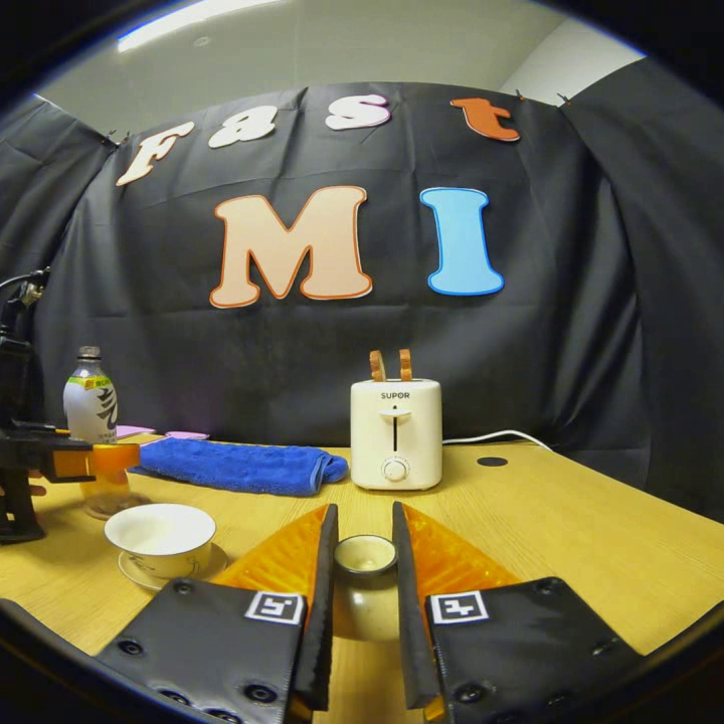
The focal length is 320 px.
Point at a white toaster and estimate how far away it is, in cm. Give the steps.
Position in the image: (393, 405)
Endpoints: (351, 434), (440, 434)
Size in pixels = 440 - 351 = 89 px
True size ~ 12.3 cm
Depth = focal length * true size / size in pixels = 320 * 12.3 / 89 = 44.2 cm
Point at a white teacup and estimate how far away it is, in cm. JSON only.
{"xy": [161, 531], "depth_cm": 17.3}
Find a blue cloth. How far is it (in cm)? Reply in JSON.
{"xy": [250, 469], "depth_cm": 45.3}
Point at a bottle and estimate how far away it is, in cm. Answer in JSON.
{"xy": [99, 418], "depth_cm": 24.5}
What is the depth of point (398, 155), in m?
0.679
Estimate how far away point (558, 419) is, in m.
0.598
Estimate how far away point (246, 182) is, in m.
0.703
